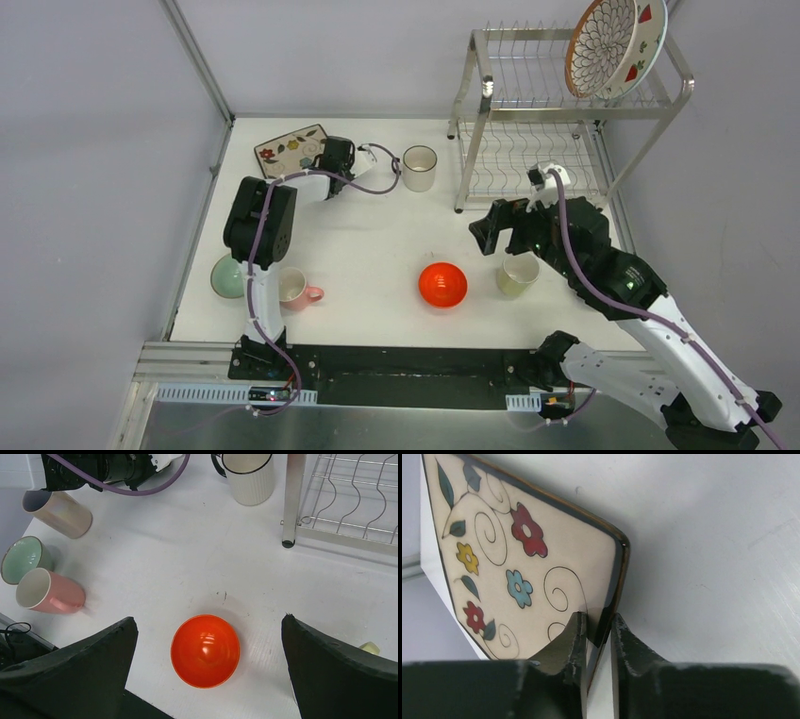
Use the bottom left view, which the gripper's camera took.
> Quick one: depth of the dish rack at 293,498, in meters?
0.33 meters.
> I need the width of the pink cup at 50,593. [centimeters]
8 centimeters.
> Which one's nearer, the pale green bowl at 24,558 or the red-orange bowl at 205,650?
The red-orange bowl.
